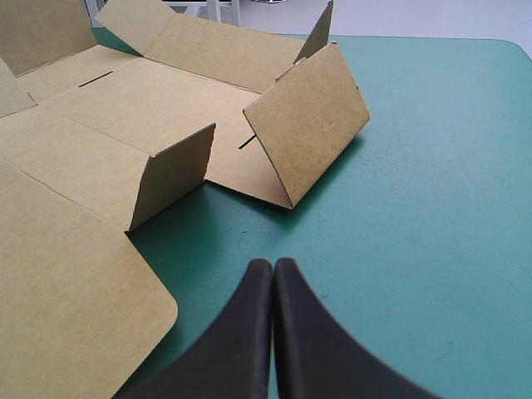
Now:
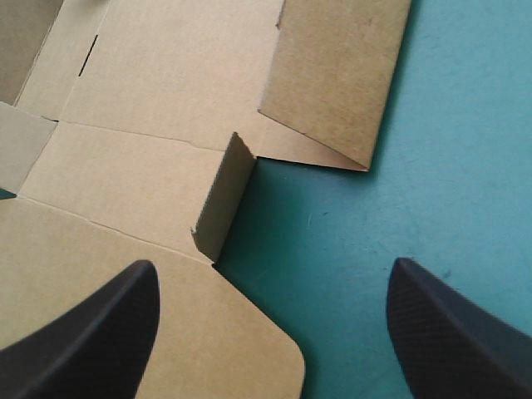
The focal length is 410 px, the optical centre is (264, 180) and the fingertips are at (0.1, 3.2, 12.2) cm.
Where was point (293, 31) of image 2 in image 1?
[284, 89]
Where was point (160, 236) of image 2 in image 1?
[86, 200]
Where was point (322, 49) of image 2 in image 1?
[296, 113]
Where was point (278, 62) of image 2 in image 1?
[268, 97]
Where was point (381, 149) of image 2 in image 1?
[304, 205]
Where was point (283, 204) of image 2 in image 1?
[211, 216]
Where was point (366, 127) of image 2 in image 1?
[303, 178]
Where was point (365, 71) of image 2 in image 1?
[316, 146]
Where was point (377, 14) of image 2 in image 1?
[336, 122]
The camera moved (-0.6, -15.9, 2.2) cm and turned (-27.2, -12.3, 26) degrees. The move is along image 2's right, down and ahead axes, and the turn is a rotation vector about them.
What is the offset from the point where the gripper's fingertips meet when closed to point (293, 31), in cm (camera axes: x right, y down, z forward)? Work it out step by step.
In image 1: (284, 89)
Lens distortion: small
Corrected for the turn = (284, 89) rotated by (27.2, 12.3, -26) degrees = (282, -182)
Shift in y = -182 − 31 = -213 px
Pixels from centre = -182 − 180 = -362 px
Depth = (focal length × move down − pixels from centre × move ahead) / shift = (410 × (-15.9) − (-362) × 2.2) / (-213) = (-6519 − (-796.4)) / (-213) = -5722.6 / (-213) = 26.9 cm
Right of the camera = (x − centre x) × depth / focal length = (293 − 264) × 26.9 / 410 = 1.9 cm
Down from the camera = (y − centre y) × depth / focal length = (31 − 180) × 26.9 / 410 = -9.8 cm
Offset = (right, down, depth) − fingertips = (1.9, -9.8, 26.9) − (0.1, 3.2, 12.2) = (1.8, -13.0, 14.7) cm
If I closed now, would that point be between the fingertips? no
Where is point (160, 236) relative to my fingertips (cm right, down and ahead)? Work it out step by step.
In image 1: (86, 200)
Lens distortion: small
Corrected for the turn = (86, 200) rotated by (27.2, 12.3, -26) degrees = (158, 65)
Shift in y = 65 − 236 = -171 px
Pixels from centre = 65 − 180 = -115 px
Depth = (focal length × move down − pixels from centre × move ahead) / shift = (410 × (-15.9) − (-115) × 2.2) / (-171) = (-6519 − (-253)) / (-171) = -6266 / (-171) = 36.6 cm
Right of the camera = (x − centre x) × depth / focal length = (160 − 264) × 36.6 / 410 = -9.3 cm
Down from the camera = (y − centre y) × depth / focal length = (236 − 180) × 36.6 / 410 = 5.0 cm
Offset = (right, down, depth) − fingertips = (-9.3, 5.0, 36.6) − (0.1, 3.2, 12.2) = (-9.4, 1.8, 24.4) cm
If I closed now, would that point be between the fingertips? no
